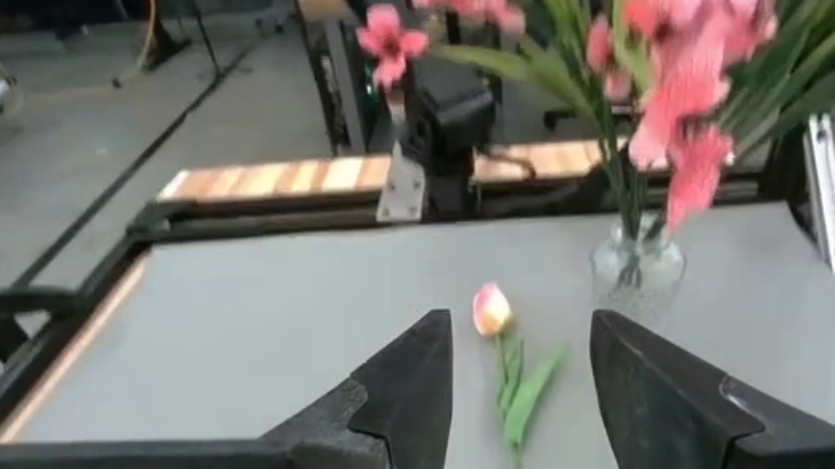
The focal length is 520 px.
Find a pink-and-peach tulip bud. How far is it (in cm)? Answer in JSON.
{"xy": [492, 310], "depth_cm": 44.0}
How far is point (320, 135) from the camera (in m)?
2.757
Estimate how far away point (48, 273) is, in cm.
198.4
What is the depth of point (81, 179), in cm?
258.9
